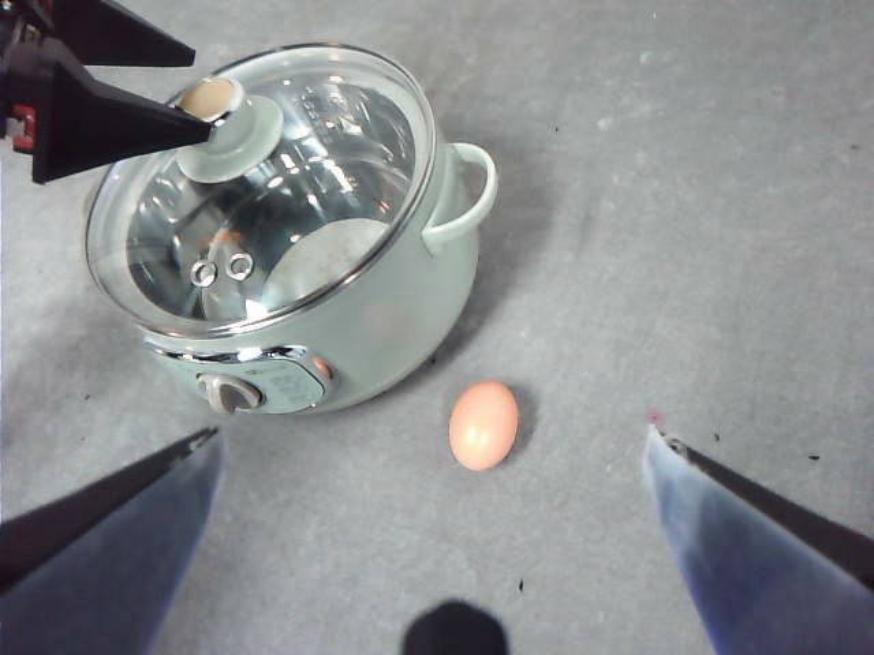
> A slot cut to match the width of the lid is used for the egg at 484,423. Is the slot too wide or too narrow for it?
Too wide.
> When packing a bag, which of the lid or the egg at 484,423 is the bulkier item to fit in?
The lid.
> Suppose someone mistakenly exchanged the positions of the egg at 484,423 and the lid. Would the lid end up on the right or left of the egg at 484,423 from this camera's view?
Right.
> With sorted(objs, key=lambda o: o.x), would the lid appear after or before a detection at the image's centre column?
Before.
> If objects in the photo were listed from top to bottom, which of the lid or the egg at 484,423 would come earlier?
The lid.
